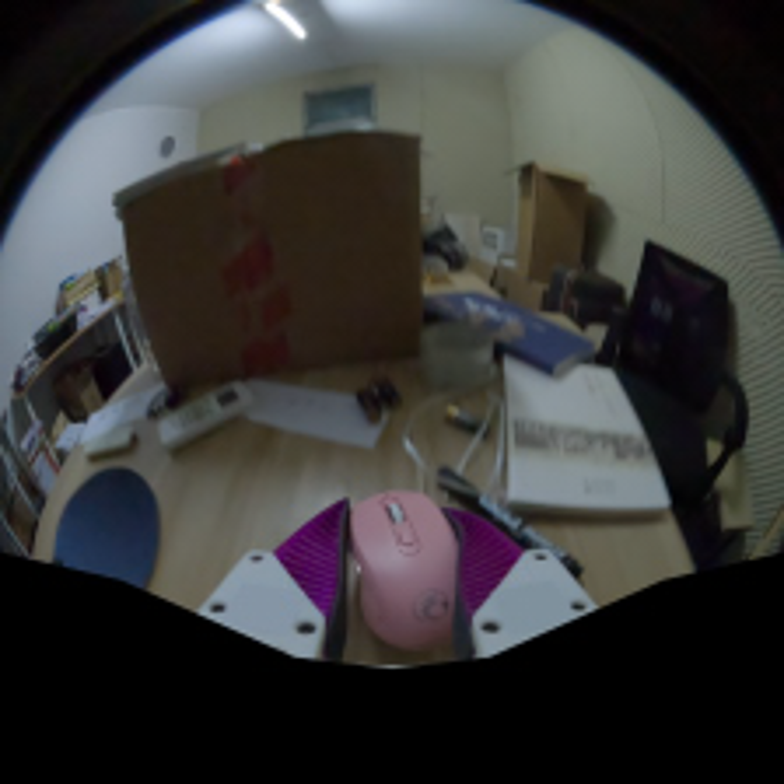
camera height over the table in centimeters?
21.2 centimeters
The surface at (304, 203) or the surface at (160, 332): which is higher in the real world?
The surface at (304, 203)
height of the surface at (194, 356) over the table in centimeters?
5.1 centimeters
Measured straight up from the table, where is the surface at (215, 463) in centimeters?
0.0 centimeters
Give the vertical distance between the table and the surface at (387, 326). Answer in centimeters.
5.4 centimeters
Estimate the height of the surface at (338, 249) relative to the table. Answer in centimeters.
16.3 centimeters
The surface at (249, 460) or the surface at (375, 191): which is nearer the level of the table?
The surface at (249, 460)
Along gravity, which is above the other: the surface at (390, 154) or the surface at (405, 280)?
The surface at (390, 154)
